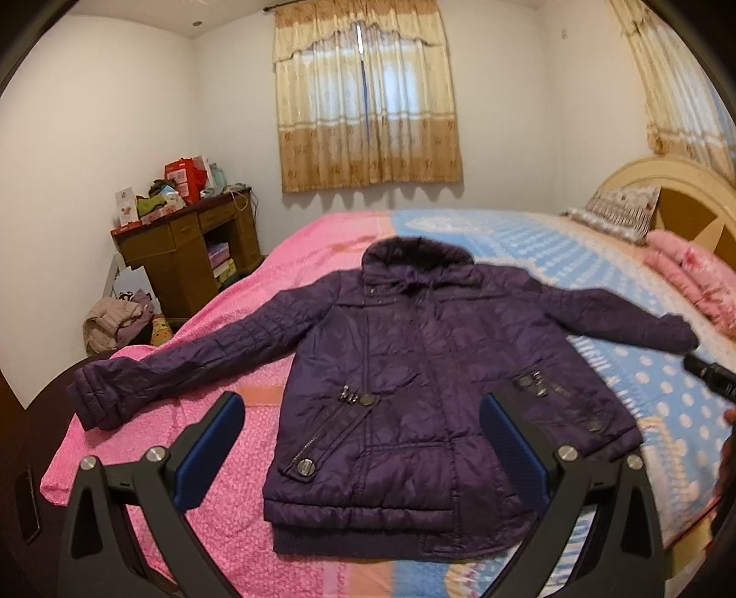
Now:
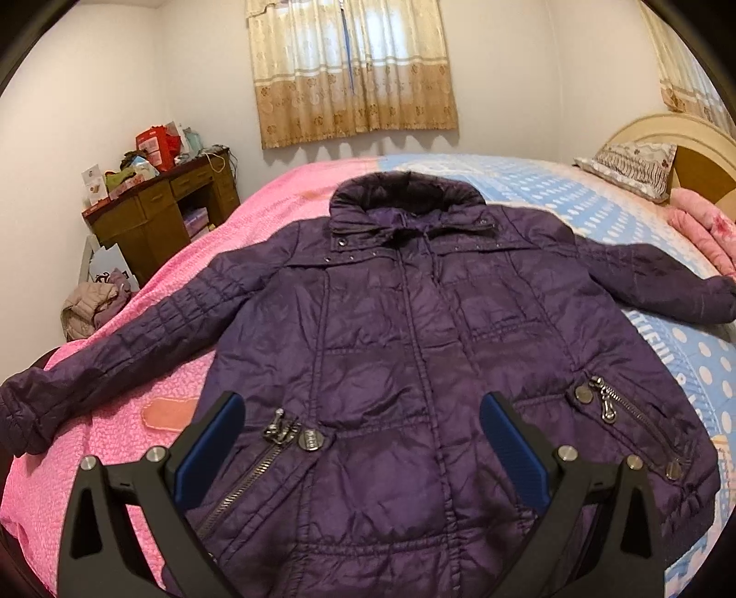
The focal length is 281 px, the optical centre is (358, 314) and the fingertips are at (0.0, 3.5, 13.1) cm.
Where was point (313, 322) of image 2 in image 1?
[361, 340]
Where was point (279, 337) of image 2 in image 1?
[341, 347]
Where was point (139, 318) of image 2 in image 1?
[222, 330]
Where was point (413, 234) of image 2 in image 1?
[422, 286]
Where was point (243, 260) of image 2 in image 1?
[301, 297]
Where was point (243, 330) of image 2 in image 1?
[315, 342]
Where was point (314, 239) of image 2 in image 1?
[352, 286]
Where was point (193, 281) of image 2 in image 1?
[264, 308]
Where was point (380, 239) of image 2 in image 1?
[399, 289]
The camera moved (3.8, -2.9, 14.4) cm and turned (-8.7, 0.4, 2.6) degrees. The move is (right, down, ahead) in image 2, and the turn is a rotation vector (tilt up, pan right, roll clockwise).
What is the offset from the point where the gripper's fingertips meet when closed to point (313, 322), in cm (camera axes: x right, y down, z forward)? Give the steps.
In image 1: (361, 340)
Lens distortion: small
With the camera's turn undone = (361, 340) rotated by (8.7, -0.4, -2.6) degrees = (359, 297)
Disparity in x = 359 - 313 = 46 px
Pixels from centre = 359 - 358 = 1 px
Depth = (focal length · move right - pixels from centre · move ahead) / disparity = (281 · 3.8 - 1 · 14.4) / 46 = (1067.8 - 14.4) / 46 = 1053.4 / 46 = 22.9 cm
Right of the camera = (x - centre x) · depth / focal length = (313 - 358) · 22.9 / 281 = -3.7 cm
Down from the camera = (y - centre y) · depth / focal length = (322 - 314) · 22.9 / 281 = 0.7 cm
From the fingertips = (right, down, depth) - fingertips = (-3.7, 0.7, 22.9) - (0.0, 3.5, 13.1) = (-3.7, -2.8, 9.8) cm
Would the fingertips close on that exact spot? no
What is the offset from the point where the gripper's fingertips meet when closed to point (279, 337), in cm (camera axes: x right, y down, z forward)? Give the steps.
In image 1: (341, 347)
Lens distortion: small
With the camera's turn undone = (341, 347) rotated by (8.7, -0.4, -2.6) degrees = (340, 305)
Disparity in x = 340 - 279 = 61 px
Pixels from centre = 340 - 358 = -18 px
Depth = (focal length · move right - pixels from centre · move ahead) / disparity = (281 · 3.8 - (-18) · 14.4) / 61 = (1067.8 - (-259.2)) / 61 = 1327 / 61 = 21.8 cm
Right of the camera ≈ -6.3 cm
Down from the camera ≈ 1.9 cm
From the fingertips = (right, down, depth) - fingertips = (-6.3, 1.9, 21.8) - (0.0, 3.5, 13.1) = (-6.3, -1.6, 8.7) cm
Would the fingertips close on that exact spot? no
